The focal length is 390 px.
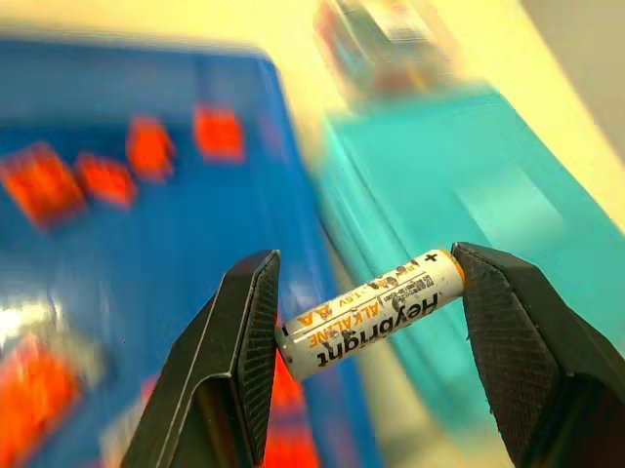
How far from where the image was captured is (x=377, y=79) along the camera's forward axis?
34.4 cm

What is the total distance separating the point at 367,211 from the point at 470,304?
136 millimetres

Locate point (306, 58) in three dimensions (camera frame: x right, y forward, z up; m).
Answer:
(-0.002, 0.391, 0.178)

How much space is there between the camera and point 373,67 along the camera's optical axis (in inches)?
13.38

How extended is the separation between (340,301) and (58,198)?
0.682ft

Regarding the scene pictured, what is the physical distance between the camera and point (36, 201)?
21.9cm

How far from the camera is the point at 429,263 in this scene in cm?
9.5

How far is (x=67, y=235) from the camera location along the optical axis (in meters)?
0.23

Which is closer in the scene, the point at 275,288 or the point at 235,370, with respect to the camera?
the point at 235,370

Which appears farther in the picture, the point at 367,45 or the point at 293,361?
the point at 367,45

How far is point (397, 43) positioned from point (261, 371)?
1.190 feet

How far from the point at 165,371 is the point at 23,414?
169 mm

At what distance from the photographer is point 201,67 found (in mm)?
252

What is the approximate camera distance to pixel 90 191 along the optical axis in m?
0.24

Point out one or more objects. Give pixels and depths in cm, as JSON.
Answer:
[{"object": "battery", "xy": [370, 314], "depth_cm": 8.9}]

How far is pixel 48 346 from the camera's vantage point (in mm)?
195

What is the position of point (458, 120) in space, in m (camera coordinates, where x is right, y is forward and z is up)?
(0.109, 0.279, 0.082)

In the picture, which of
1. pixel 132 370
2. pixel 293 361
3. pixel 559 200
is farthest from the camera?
pixel 559 200
